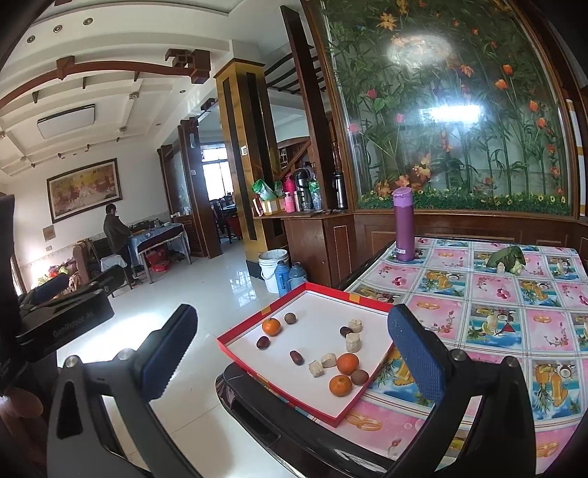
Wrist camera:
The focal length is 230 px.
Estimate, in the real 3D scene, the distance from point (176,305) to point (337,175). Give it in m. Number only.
2.1
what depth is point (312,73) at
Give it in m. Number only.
1.6
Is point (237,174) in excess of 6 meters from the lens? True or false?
false
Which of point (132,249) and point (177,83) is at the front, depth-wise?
point (177,83)
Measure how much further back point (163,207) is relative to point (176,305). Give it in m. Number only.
2.4
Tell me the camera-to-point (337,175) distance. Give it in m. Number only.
1.7
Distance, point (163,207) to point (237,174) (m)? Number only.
3.3
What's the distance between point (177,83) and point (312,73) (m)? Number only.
2.2
